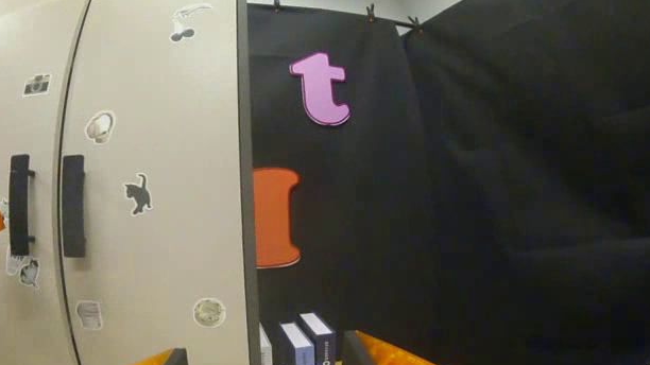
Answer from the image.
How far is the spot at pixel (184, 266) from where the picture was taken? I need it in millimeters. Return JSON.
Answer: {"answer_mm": 421}
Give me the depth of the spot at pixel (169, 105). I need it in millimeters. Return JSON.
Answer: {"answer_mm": 440}
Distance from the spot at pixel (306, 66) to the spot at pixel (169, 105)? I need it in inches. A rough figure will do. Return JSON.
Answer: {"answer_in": 31}
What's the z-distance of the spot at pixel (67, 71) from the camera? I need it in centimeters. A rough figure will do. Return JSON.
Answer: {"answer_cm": 39}
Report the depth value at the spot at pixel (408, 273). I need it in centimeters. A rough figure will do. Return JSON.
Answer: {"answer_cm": 112}
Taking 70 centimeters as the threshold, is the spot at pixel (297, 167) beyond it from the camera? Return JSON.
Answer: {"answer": true}
